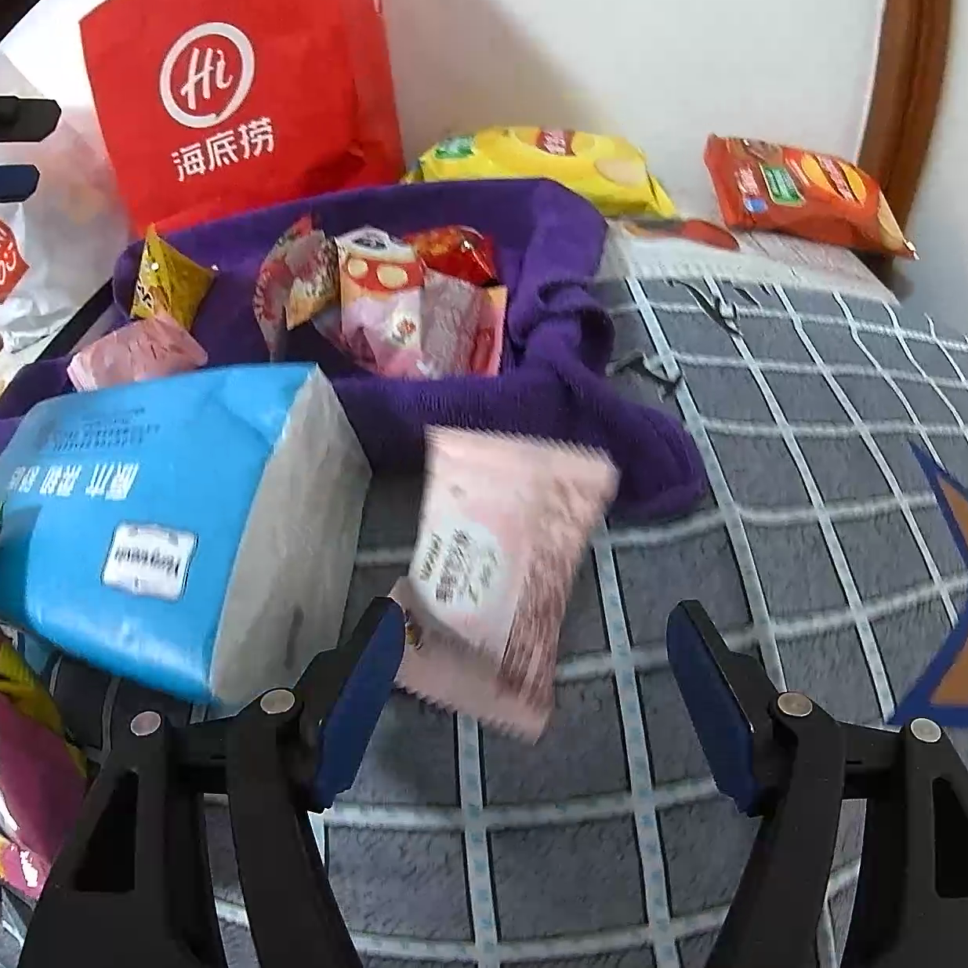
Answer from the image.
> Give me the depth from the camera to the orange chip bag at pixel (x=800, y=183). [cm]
Close to 29.2 cm.
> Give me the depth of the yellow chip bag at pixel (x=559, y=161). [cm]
Close to 28.1 cm.
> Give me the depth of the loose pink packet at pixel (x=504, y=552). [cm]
Close to 12.2 cm.
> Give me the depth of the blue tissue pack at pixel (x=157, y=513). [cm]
Close to 8.1 cm.
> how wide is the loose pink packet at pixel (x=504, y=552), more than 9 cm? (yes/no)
No.
